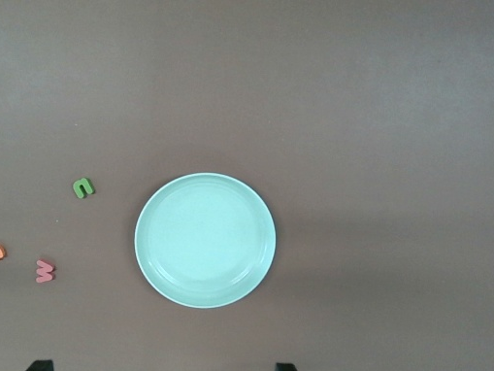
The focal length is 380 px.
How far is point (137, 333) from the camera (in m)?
0.595
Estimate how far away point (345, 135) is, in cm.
51.4
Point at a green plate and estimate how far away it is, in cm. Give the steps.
Position in the image: (206, 241)
Edge pixels: (134, 240), (276, 240)
Span in the image = 276 - 134 = 142 px
Real span ≈ 20.0 cm
Distance from the camera = focal length · real span / span in the image = 380 · 20.0 / 142 = 53.5 cm
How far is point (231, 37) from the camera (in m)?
0.482
